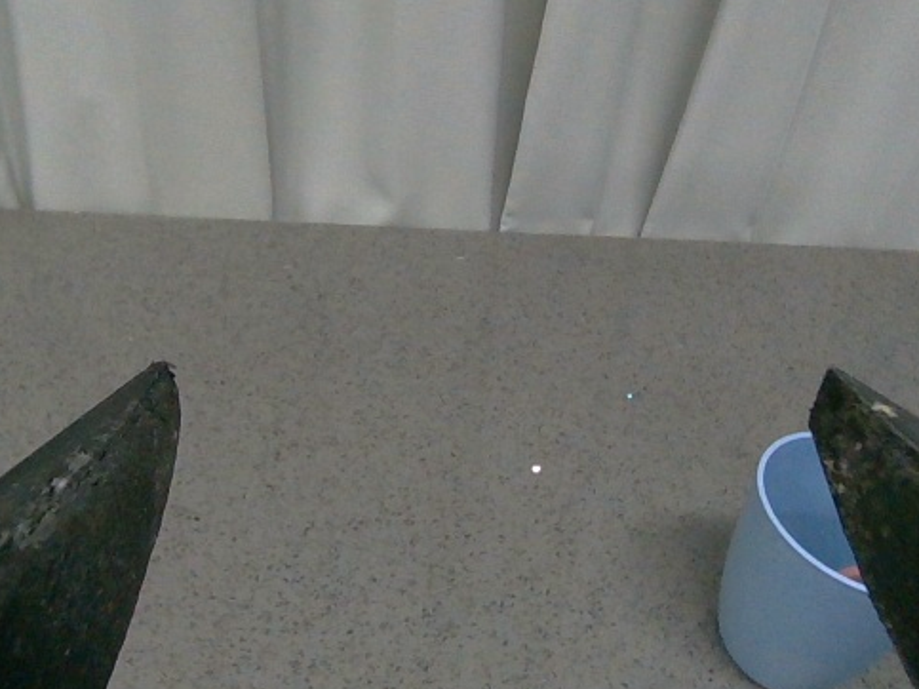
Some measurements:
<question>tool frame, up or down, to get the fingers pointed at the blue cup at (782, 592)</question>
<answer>down</answer>
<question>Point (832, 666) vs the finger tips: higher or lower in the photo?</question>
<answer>lower</answer>
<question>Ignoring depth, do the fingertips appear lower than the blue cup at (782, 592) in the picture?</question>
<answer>no</answer>
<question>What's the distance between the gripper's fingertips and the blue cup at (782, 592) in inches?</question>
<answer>10.9</answer>
